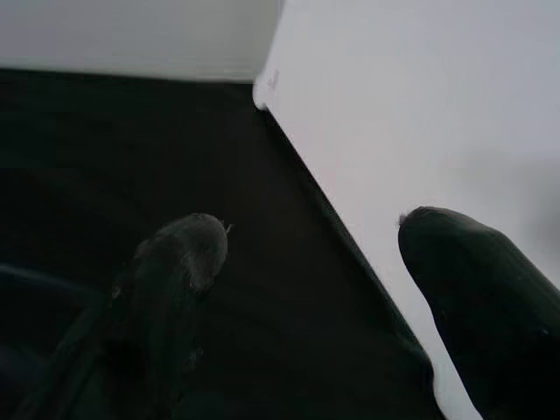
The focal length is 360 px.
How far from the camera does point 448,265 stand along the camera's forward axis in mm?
77

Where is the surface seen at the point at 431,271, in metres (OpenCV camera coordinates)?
(0.035, 0.015, 0.083)

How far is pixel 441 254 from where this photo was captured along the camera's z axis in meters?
0.080

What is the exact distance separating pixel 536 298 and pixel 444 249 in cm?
2.1

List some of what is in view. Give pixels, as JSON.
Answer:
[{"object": "white panel", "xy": [419, 114]}]

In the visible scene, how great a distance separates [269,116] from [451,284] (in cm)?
60.0

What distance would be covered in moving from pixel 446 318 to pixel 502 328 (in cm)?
1.5

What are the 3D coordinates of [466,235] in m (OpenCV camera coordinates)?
(0.039, 0.006, 0.075)

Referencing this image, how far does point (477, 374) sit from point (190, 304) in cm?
6.0

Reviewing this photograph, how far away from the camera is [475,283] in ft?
0.226

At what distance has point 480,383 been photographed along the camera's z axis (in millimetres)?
68

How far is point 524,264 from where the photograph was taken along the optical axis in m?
0.066

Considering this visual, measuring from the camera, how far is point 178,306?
70 mm

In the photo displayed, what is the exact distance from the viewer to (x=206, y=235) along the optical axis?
0.292 ft

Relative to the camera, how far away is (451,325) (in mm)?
75
